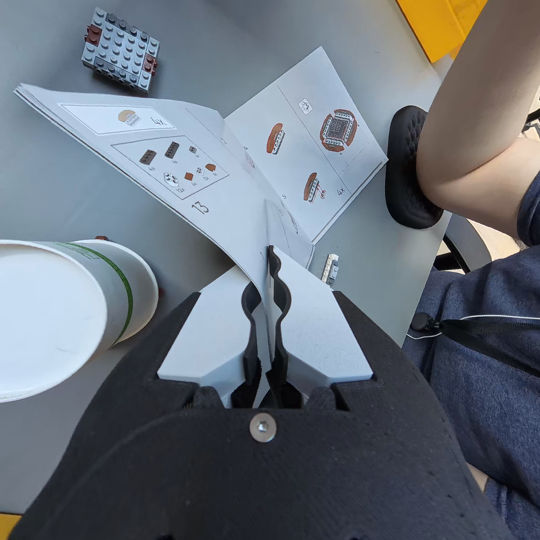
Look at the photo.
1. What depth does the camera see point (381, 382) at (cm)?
Around 6.3 cm.
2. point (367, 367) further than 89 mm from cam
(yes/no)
no
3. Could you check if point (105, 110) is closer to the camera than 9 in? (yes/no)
yes
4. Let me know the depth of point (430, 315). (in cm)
Point (430, 315) sits about 35.5 cm away.
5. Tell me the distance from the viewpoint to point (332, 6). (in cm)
30.3 cm or so.
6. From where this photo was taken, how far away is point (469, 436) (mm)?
Around 251 mm.
